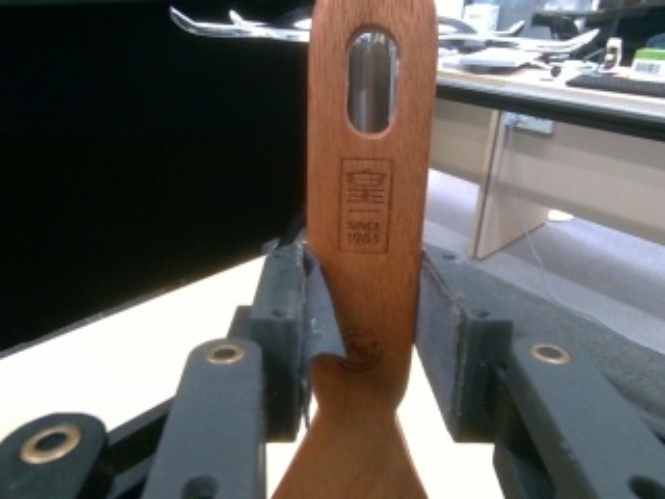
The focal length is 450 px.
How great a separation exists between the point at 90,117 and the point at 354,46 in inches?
26.94

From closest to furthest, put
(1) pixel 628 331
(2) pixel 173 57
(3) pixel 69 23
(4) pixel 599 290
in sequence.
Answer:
(3) pixel 69 23
(2) pixel 173 57
(1) pixel 628 331
(4) pixel 599 290

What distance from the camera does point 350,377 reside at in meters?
0.100

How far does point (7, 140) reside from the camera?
1.943 feet

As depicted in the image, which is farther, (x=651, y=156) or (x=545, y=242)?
(x=545, y=242)

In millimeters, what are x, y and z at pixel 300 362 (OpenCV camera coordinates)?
(-5, 19, 75)

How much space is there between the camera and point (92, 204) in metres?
0.687

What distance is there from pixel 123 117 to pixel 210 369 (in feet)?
2.367

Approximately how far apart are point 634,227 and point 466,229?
2.588 feet

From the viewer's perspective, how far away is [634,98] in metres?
1.392

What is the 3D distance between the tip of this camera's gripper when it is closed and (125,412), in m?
0.473

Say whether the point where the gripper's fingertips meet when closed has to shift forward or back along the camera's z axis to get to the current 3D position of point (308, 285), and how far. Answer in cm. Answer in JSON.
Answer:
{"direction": "back", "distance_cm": 2.2}

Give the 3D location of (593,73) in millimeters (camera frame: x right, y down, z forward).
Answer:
(917, -618, 1611)

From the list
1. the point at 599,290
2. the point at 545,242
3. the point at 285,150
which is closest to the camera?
the point at 285,150

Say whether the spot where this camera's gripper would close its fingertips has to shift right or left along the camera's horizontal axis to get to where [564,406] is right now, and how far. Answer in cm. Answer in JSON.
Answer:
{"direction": "right", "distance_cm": 2.5}

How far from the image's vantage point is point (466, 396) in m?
0.078

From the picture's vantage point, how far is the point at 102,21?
0.621 meters

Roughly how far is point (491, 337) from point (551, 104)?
46.37 inches

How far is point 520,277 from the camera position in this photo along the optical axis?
197.1 centimetres

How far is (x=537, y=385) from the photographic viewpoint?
0.207 ft

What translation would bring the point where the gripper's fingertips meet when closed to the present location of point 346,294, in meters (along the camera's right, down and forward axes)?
(-0.002, 0.003, -0.016)

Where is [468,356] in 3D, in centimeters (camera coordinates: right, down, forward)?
(2.3, 1.8, 7.6)

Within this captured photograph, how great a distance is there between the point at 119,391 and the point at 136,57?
18.90 inches

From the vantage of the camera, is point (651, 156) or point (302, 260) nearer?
point (302, 260)

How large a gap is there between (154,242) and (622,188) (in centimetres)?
149.4

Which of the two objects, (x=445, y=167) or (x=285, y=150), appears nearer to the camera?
(x=285, y=150)

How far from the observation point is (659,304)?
1.832m
